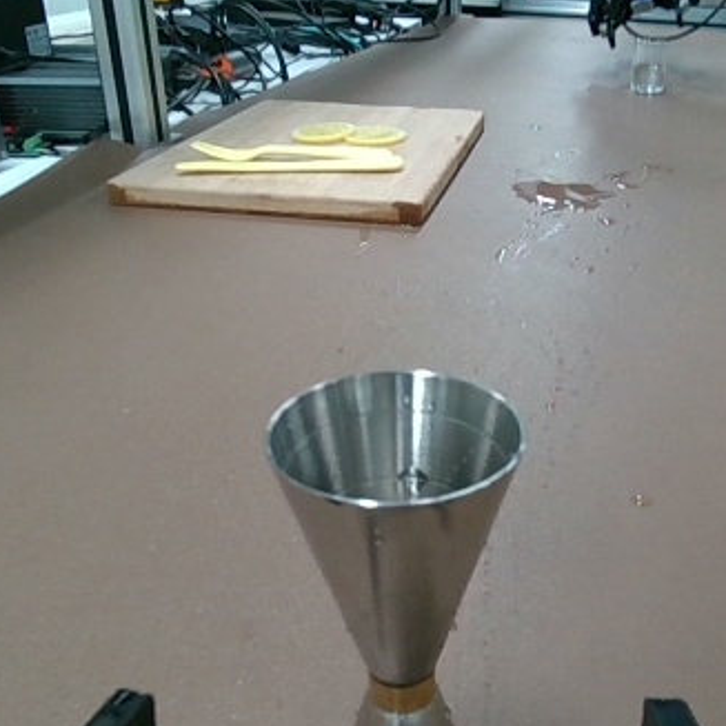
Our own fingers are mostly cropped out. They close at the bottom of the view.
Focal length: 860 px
Measured sideways from the fingers, the position of the jigger near 396,460 is 0.002 metres to the left.
Along where the gripper points, the separation between its tips and the jigger near 396,460 is 0.018 metres.
To point straight at the jigger near 396,460, the robot's hand shifts in its camera picture up.
